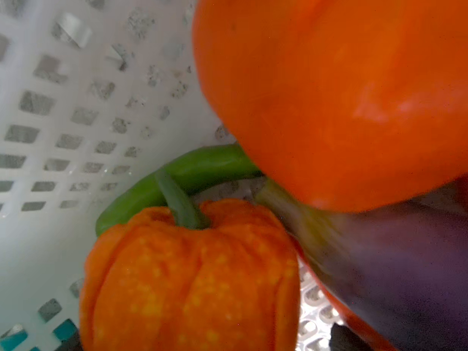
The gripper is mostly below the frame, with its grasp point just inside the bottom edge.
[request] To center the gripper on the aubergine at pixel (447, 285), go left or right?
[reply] That's right.
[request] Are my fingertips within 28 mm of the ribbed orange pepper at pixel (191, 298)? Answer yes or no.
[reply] no
